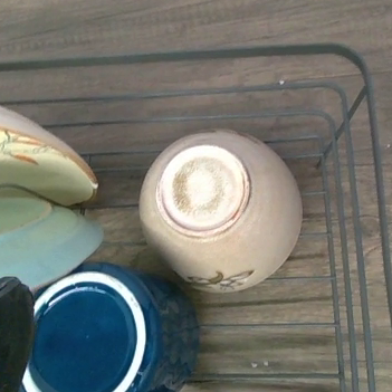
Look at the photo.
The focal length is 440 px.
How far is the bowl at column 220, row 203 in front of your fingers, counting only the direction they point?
0.154 meters more.

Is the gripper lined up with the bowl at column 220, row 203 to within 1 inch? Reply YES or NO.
NO

